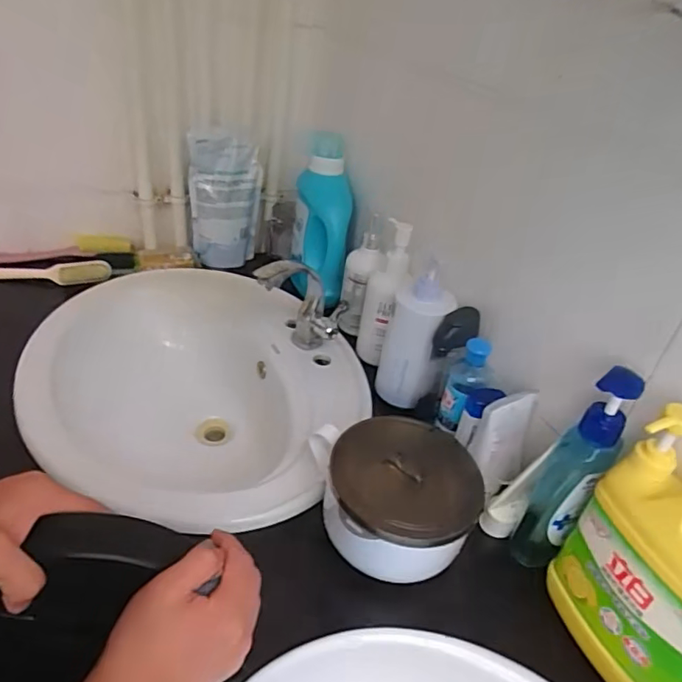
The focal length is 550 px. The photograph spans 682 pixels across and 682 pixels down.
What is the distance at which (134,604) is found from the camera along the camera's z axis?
0.340m

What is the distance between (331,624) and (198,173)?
0.749 meters

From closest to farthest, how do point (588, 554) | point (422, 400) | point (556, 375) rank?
point (588, 554)
point (556, 375)
point (422, 400)

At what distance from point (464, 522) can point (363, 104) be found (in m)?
0.643

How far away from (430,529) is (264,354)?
1.404 feet

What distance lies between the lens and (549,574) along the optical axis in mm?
547

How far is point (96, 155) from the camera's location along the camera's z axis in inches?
40.92

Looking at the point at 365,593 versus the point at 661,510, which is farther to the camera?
the point at 365,593

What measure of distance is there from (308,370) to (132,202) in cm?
49.7

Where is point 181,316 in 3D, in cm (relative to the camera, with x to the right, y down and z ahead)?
(-25.8, -4.0, 88.3)

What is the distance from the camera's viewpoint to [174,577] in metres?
0.353

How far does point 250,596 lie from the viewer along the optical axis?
1.238 ft

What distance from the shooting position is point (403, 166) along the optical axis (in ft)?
3.047

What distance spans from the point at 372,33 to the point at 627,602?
0.705 m

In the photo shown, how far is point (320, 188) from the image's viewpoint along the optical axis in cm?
90.8

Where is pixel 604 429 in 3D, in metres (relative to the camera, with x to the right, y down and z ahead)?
(0.236, 0.079, 0.489)

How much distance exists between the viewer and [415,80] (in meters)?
0.757

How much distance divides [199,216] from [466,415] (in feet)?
2.042

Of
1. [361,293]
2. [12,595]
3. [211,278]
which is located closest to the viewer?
[12,595]

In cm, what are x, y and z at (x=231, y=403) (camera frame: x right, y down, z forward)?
(-17.4, 10.0, 86.6)

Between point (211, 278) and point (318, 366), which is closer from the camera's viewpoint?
point (318, 366)

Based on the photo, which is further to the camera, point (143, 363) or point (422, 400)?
point (143, 363)

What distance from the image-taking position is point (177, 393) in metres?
0.873
